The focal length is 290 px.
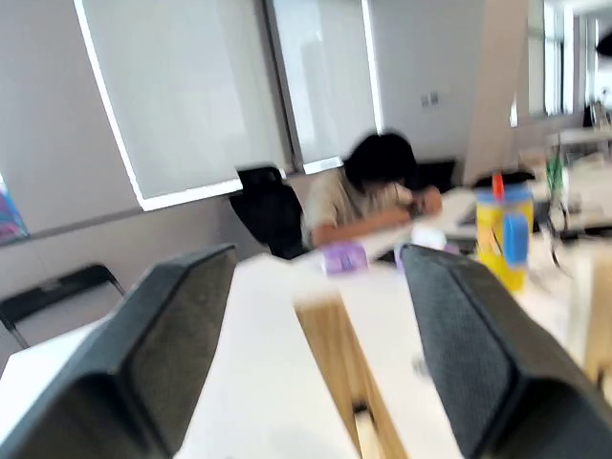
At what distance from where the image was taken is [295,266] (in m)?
0.906

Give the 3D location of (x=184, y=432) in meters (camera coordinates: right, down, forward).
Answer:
(-0.030, 0.045, 0.070)

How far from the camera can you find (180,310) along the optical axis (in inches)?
2.63

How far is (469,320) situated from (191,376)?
6.6 cm

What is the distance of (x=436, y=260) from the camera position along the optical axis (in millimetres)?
77

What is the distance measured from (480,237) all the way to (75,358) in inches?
23.57

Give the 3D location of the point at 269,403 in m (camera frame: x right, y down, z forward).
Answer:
(-0.058, 0.227, 0.414)

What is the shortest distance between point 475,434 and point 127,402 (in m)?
0.070

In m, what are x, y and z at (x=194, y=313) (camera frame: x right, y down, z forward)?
(-0.029, 0.017, 0.073)

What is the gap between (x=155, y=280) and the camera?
0.069 metres

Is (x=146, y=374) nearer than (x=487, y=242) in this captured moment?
Yes

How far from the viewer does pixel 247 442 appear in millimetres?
357

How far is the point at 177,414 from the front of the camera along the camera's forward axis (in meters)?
0.066

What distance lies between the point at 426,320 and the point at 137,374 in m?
0.071

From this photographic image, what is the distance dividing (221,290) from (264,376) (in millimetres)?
435

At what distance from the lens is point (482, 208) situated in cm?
51.2

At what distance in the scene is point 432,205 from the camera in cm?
109.9

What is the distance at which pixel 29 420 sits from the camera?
41 millimetres

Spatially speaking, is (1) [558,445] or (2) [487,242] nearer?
(1) [558,445]

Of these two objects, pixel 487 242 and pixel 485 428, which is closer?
pixel 485 428
